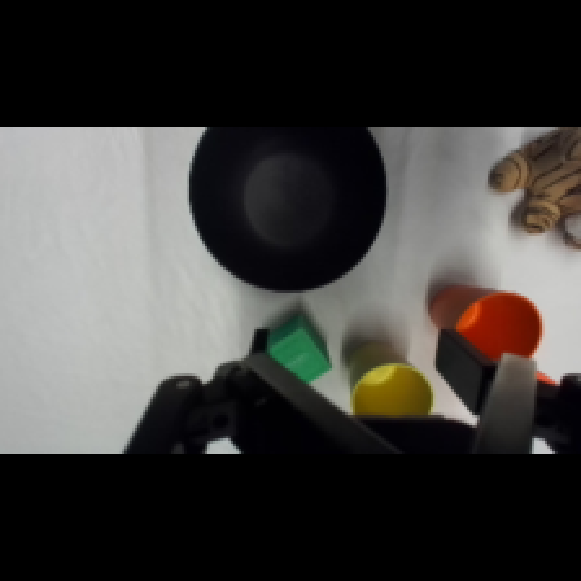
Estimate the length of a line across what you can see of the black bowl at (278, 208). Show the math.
Real span: about 17.3 cm
Opposite edges: (193, 210), (385, 210)
Apparent span = 385 - 193 = 192 px
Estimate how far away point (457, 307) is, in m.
0.29
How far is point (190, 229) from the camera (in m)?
0.34
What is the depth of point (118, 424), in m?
0.40
